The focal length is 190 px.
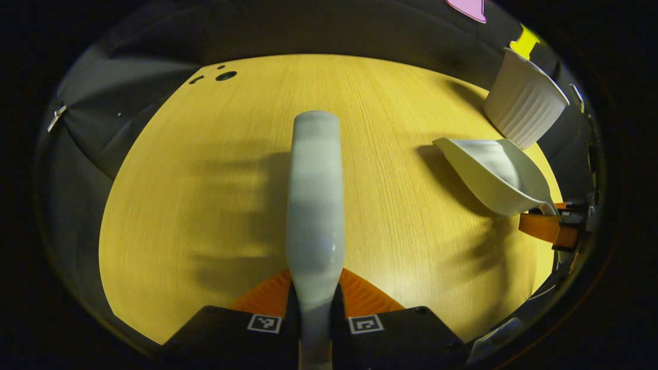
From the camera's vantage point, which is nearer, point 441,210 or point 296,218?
point 296,218

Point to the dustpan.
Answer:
(494, 173)

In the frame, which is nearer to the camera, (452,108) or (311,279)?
(311,279)

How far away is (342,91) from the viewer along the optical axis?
0.992 feet

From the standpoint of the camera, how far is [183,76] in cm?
38.0

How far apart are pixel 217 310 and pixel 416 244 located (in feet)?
0.62

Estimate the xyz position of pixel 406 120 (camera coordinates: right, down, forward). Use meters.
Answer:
(0.126, -0.116, 0.271)

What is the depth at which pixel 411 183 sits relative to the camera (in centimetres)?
21.6

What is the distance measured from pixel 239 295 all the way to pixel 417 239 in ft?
0.63

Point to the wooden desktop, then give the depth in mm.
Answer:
(218, 203), 184 mm

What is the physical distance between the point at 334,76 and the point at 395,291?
0.41m

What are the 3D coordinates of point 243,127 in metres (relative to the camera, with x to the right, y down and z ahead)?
(-0.124, -0.095, 0.245)

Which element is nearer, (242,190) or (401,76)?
(242,190)

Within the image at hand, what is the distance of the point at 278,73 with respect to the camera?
33.5 cm

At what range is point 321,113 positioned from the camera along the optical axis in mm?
139

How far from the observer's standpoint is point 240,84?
1.029 ft

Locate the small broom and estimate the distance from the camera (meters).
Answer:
(315,203), 0.111 meters

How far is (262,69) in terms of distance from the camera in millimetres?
350

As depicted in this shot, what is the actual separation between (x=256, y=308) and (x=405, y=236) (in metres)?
0.16

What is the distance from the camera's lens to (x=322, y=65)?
36.1 centimetres
